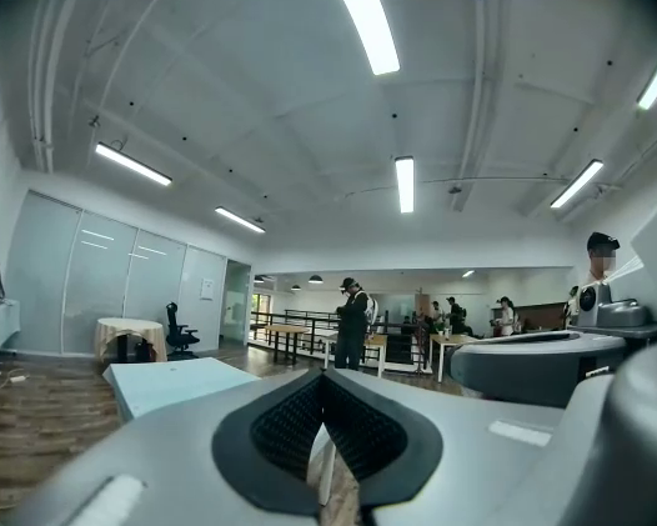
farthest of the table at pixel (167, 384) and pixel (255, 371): Pixel (255, 371)
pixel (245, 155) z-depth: 2.9 metres
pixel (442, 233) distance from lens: 3.7 metres
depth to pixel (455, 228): 3.6 metres
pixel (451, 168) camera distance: 2.8 metres
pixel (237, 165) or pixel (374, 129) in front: Pixel (374, 129)
